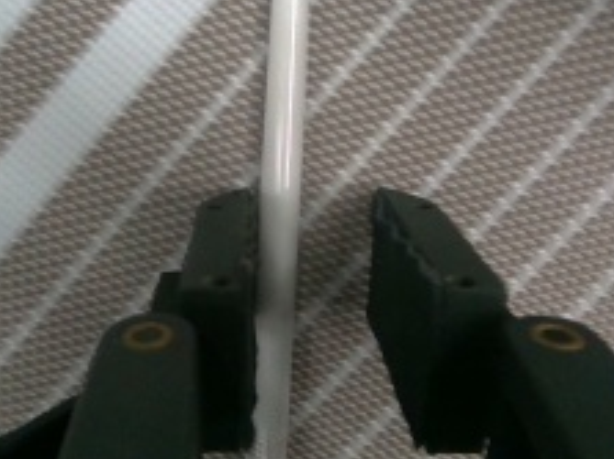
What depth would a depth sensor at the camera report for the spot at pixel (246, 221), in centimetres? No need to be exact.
The spot at pixel (246, 221) has a depth from the camera of 8cm.
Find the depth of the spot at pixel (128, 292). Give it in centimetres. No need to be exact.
Relative to the camera, the spot at pixel (128, 292) sits at a depth of 11cm.
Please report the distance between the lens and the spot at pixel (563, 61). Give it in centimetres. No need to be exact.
The photo places the spot at pixel (563, 61) at a depth of 11cm.
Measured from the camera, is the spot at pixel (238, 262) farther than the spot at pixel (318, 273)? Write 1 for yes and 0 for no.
0
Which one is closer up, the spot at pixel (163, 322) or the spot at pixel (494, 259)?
Looking at the spot at pixel (163, 322) and the spot at pixel (494, 259), the camera sits closer to the spot at pixel (163, 322).
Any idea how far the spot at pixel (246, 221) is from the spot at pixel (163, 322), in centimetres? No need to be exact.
The Euclidean distance from the spot at pixel (246, 221) to the spot at pixel (163, 322) measures 2cm.
